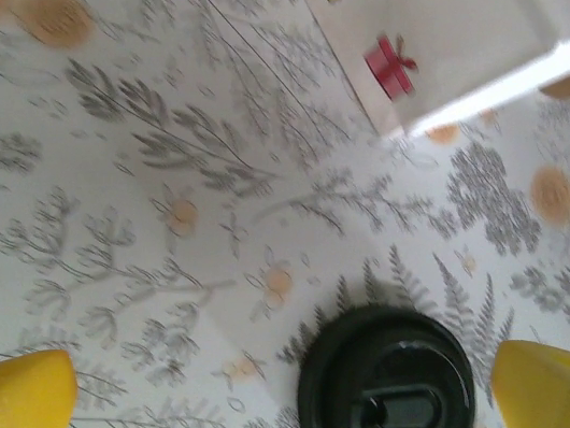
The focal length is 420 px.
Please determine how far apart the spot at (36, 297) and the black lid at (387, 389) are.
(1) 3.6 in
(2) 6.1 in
2
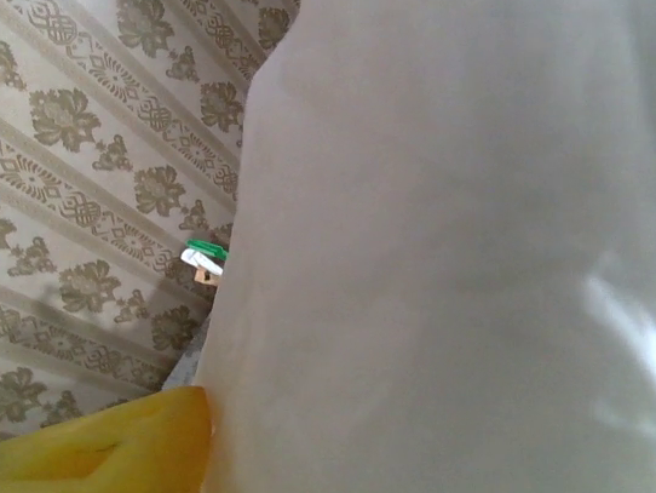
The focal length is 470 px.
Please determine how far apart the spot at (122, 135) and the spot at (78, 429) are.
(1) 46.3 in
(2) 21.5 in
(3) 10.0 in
2
